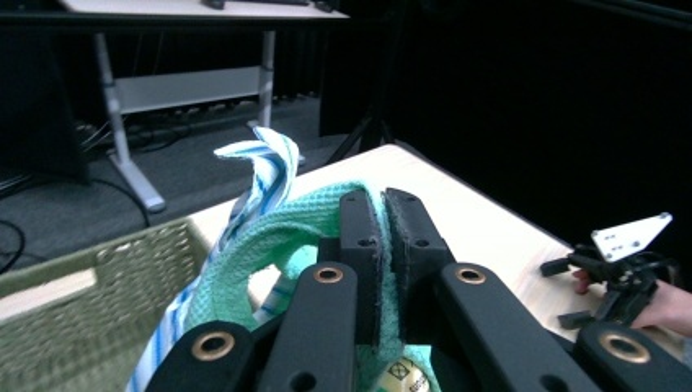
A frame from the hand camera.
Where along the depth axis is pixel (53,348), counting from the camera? 32.4 cm
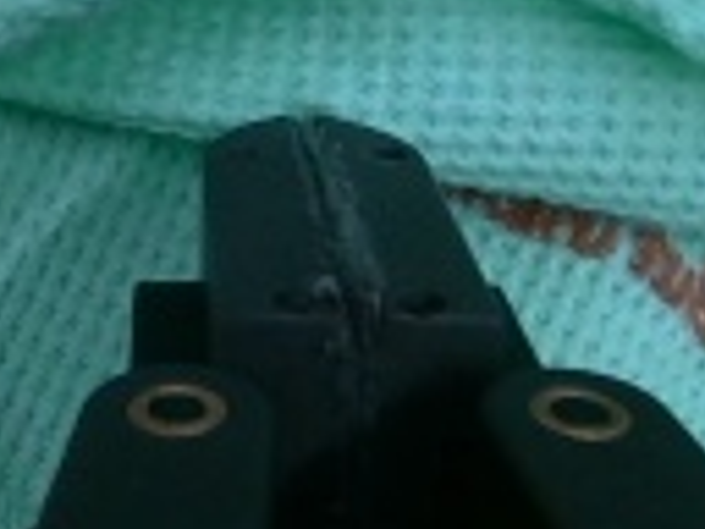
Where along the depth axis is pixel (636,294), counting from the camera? 10.3 cm
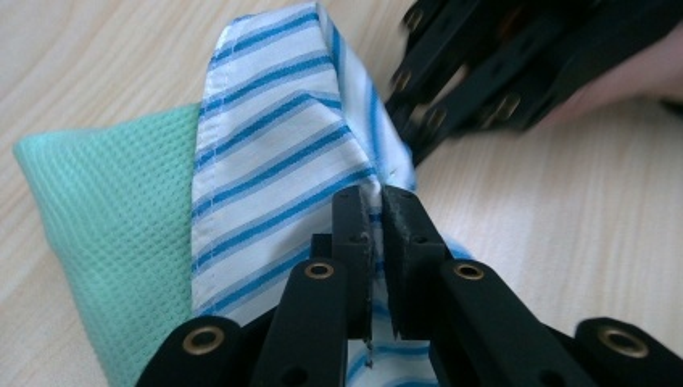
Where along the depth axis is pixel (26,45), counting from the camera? 16.9 cm
